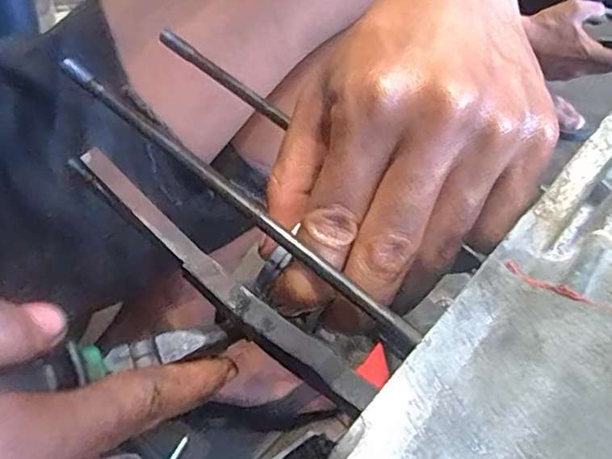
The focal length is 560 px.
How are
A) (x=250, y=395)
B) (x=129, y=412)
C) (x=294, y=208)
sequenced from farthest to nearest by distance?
(x=250, y=395)
(x=294, y=208)
(x=129, y=412)

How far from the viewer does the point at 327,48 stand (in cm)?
36.2

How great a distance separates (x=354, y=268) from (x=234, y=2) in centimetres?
23.1

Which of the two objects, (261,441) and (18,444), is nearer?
(18,444)

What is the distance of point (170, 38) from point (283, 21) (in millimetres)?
114

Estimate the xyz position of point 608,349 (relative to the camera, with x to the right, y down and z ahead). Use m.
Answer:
(0.077, 0.031, 0.143)

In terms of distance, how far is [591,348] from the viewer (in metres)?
0.143

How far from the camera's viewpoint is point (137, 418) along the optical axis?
0.533 feet

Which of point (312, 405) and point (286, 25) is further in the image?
point (312, 405)

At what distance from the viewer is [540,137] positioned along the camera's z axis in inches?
7.39

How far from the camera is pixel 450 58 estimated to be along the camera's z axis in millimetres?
177

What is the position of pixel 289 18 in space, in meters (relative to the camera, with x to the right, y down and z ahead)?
(-0.010, -0.132, 0.350)

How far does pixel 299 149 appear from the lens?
21.1 centimetres

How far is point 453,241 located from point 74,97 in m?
0.259

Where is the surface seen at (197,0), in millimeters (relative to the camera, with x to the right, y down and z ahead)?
(-68, -143, 349)

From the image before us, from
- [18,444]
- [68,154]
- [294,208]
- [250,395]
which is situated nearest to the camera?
[18,444]

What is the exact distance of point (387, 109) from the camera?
0.171 metres

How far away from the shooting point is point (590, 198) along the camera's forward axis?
179 mm

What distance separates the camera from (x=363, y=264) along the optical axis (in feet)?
0.610

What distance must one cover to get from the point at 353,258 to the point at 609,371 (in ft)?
0.267

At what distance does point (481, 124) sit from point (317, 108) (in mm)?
60

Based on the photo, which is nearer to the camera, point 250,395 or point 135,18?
point 135,18

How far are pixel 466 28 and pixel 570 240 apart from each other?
0.256ft
